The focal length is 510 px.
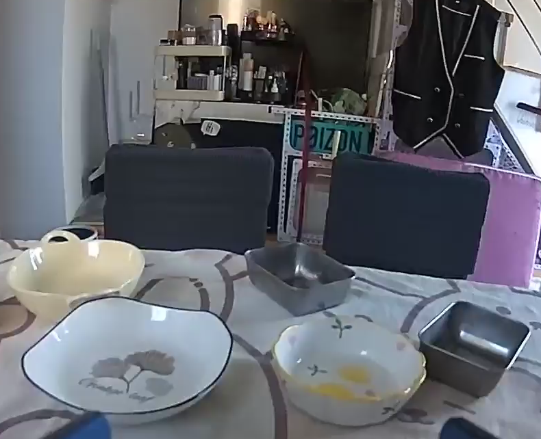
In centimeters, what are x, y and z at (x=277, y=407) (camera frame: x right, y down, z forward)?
(0.6, 17.5, 45.4)

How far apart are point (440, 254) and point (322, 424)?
2.807ft

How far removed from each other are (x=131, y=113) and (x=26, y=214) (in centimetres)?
79.3

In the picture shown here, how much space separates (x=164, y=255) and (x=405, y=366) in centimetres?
42.8

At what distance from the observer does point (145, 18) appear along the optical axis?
2549 mm

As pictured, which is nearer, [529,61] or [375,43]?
[529,61]

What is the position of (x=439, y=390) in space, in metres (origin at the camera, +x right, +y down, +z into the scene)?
(0.178, 0.175, 0.492)

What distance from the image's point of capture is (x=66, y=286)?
2.109ft

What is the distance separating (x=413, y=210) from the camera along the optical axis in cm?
118.4

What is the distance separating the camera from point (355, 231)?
48.45 inches

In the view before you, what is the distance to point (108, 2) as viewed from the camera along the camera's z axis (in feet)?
8.199

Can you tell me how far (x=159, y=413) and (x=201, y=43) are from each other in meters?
2.089

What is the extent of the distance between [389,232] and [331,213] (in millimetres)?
148

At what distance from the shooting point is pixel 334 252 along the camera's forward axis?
4.148ft

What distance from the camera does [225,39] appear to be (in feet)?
7.414

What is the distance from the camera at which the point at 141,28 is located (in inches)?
101.19

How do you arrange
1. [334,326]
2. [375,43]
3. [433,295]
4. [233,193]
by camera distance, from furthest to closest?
[375,43], [233,193], [433,295], [334,326]

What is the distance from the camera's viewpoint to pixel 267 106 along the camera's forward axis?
2205 mm

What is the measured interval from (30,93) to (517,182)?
2.204m

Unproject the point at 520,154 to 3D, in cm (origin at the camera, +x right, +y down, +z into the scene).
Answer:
(111.1, -32.4, 208.7)

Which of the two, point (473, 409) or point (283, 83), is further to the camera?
point (283, 83)

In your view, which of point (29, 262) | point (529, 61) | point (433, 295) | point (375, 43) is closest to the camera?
point (29, 262)

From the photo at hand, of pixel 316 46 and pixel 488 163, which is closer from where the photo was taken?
pixel 488 163
